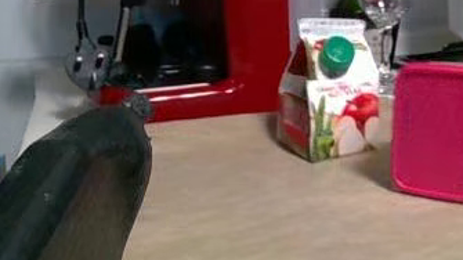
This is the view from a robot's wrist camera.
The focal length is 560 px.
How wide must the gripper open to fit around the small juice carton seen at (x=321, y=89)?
90 mm
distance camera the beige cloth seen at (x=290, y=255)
328 mm
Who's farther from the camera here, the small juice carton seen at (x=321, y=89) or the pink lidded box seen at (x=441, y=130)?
the small juice carton
